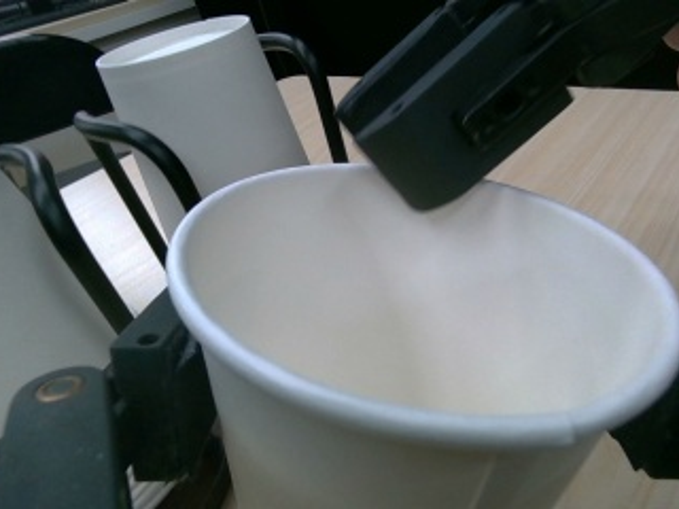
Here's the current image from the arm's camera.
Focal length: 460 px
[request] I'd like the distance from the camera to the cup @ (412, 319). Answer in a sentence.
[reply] Measured from the camera, the cup @ (412, 319) is 4.0 inches away.
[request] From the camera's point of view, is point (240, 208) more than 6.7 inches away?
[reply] no
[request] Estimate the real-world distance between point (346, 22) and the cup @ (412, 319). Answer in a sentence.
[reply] The direct distance between point (346, 22) and the cup @ (412, 319) works out to 53.7 inches.
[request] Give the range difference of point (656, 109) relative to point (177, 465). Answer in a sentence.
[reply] Point (656, 109) sits deeper in the scene than point (177, 465), by 10.9 inches.
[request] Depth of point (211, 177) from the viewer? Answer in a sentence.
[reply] The depth of point (211, 177) is 6.3 inches.
